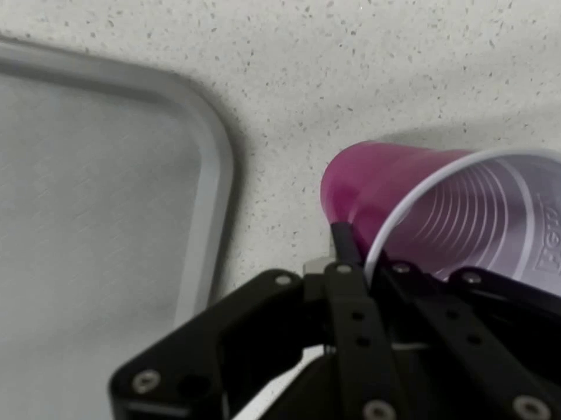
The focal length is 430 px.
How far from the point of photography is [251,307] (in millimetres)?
108

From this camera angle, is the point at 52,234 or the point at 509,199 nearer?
the point at 509,199

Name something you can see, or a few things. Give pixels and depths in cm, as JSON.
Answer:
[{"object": "magenta cup", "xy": [468, 210], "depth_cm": 20.2}, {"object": "tray", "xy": [41, 204], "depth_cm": 26.8}]

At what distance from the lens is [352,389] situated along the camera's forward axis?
0.248 feet

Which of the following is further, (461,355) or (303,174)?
(303,174)

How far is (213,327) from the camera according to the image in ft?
0.33

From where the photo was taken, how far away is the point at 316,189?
29.6 cm

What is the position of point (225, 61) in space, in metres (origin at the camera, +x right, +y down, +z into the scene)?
(-0.033, -0.090, 0.255)

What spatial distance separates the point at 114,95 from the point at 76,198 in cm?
7.1

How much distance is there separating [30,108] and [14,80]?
17mm

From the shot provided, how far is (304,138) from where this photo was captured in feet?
0.92

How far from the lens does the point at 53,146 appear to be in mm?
256

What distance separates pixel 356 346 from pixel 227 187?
192 millimetres

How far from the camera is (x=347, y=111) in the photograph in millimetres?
278

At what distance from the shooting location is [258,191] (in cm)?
29.0

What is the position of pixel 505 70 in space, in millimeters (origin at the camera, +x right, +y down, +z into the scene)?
(148, -92, 282)

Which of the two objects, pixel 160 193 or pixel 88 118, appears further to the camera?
pixel 160 193

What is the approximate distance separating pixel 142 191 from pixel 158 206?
0.01 metres
